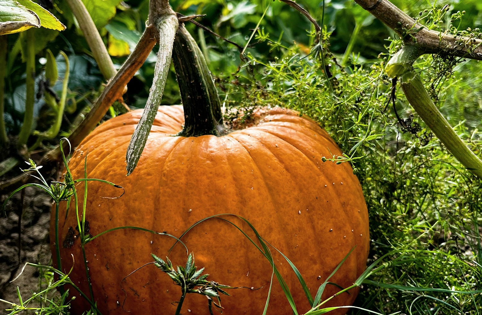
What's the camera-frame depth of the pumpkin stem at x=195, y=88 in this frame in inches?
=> approx. 25 inches
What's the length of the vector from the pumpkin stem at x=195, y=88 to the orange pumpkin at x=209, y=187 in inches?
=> approx. 5 inches
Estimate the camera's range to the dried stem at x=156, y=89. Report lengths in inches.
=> approx. 21 inches
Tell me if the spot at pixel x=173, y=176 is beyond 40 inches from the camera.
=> no
